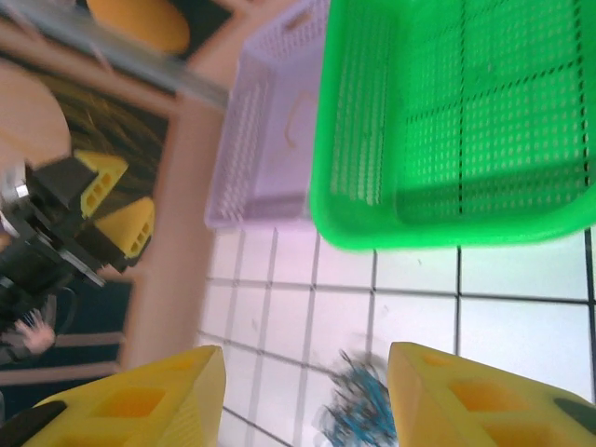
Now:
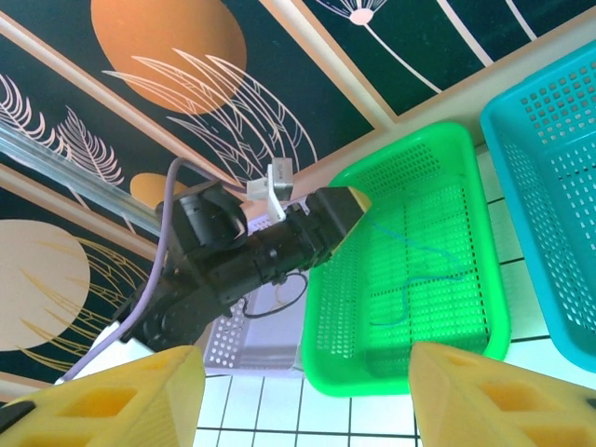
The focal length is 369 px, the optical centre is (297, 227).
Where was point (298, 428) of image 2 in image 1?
[316, 283]
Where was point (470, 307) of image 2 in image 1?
[561, 122]
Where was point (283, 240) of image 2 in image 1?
moved
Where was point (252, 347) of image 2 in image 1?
[263, 196]
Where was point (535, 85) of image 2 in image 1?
out of view
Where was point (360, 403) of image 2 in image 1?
[387, 256]
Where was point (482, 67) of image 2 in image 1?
out of view
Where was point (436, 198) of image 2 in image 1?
out of view
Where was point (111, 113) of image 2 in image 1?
out of view
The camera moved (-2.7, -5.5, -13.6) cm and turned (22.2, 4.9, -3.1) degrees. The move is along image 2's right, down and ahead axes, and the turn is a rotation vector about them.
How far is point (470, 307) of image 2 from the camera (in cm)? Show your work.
Match in image 1: (561, 122)
Lens distortion: small
Without the rotation = (561, 122) rotated by (-22.2, -4.9, 3.1) degrees = (511, 282)
Shift in x = 511 - 470 = 41 px
Pixels from centre = 511 - 297 = 214 px
Depth = (focal length · move right - pixels from centre · move ahead) / shift = (369 · (-2.7) - 214 · (-13.6)) / 41 = (-996.3 - (-2910.4)) / 41 = 1914.1 / 41 = 46.7 cm
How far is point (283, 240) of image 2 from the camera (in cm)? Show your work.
Match in image 1: it moved, so can't triangulate
Depth ≈ 38.2 cm
